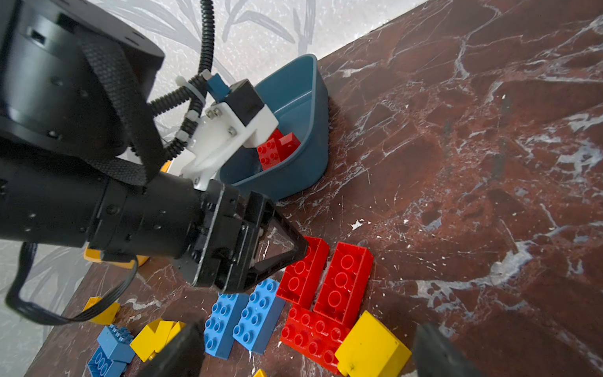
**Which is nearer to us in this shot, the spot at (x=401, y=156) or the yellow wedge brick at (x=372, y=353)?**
It's the yellow wedge brick at (x=372, y=353).

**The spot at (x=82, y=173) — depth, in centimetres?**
Somewhere near 15.0 centimetres.

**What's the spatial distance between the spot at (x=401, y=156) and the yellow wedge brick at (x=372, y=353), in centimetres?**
About 19.5 centimetres.

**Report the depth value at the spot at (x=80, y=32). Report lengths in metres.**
0.110 metres from the camera.

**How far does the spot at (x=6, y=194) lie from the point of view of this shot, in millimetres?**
Its depth is about 128 millimetres.

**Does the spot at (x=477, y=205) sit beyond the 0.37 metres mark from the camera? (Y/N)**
N

